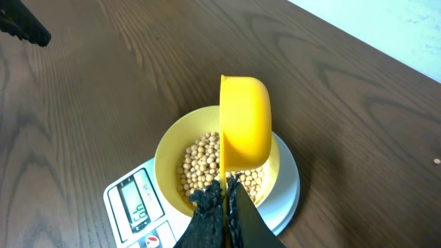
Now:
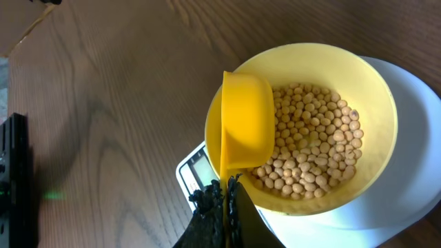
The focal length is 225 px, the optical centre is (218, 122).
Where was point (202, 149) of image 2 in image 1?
[132, 175]
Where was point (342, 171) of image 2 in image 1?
hidden
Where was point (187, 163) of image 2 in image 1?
[116, 186]
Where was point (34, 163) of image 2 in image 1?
out of view
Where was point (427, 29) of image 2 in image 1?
[300, 114]
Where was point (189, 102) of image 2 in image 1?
[128, 133]
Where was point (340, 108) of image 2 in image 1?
hidden
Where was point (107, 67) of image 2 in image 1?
[51, 84]
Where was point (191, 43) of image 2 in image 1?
[141, 83]
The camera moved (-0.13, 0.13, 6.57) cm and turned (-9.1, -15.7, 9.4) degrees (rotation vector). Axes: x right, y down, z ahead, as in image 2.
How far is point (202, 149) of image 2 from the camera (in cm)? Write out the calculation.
Same point in image 1: (132, 175)
Lens distortion: small
With the camera's turn undone = (132, 175) rotated by (9.1, 15.7, -9.4) degrees = (205, 144)
Shift in y = 144 - 149 = -5 px, too small to triangulate
Depth by eye ≈ 23.8 cm
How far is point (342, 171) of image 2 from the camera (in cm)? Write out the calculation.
Same point in image 1: hidden, so can't triangulate
Depth by eye ≈ 15.6 cm
